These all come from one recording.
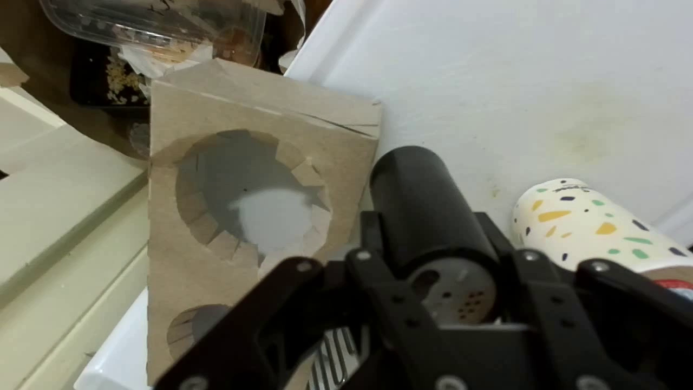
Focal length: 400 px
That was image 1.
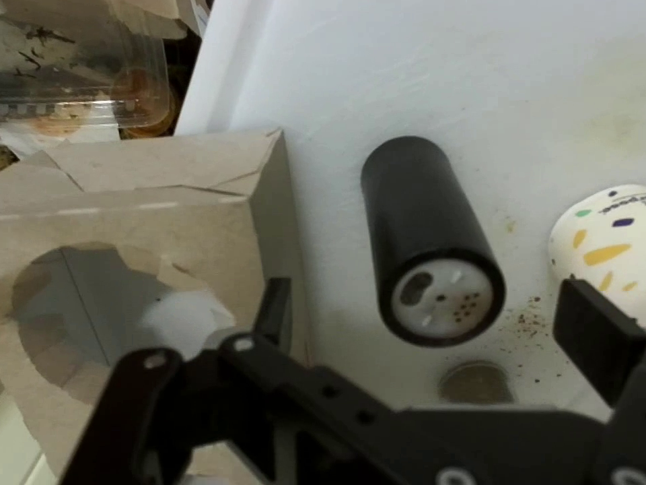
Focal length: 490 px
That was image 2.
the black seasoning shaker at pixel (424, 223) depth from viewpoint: 0.151 m
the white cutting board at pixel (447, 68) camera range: 0.199 m
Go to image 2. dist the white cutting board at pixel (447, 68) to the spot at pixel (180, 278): 0.132 m
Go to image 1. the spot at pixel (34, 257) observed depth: 0.380 m
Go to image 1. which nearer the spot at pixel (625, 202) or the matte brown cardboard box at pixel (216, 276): the matte brown cardboard box at pixel (216, 276)
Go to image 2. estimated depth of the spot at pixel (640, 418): 0.083 m
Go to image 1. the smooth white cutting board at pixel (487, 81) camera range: 0.245 m
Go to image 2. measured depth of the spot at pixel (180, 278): 0.163 m
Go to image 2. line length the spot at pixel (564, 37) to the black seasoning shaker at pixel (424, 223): 0.106 m
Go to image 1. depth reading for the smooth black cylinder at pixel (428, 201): 0.152 m
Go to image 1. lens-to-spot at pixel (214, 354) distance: 0.085 m
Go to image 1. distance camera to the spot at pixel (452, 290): 0.130 m
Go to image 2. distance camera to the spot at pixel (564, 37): 0.192 m
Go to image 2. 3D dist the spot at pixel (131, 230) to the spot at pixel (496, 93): 0.152 m
